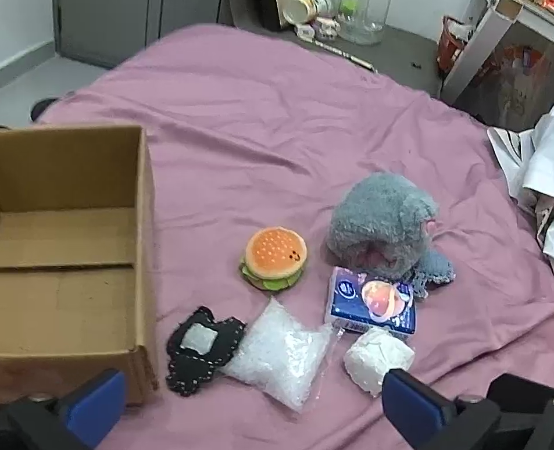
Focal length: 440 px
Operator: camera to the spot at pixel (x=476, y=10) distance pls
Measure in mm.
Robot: 908 mm
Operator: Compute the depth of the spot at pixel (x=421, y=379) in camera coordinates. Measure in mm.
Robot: 292 mm
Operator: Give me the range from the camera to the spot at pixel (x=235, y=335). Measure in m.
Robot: 0.298 m
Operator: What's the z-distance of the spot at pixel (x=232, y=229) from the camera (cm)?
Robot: 38.6 cm
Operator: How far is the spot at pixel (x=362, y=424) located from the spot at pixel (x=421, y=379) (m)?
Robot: 0.060 m
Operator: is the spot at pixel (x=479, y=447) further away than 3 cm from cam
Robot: yes
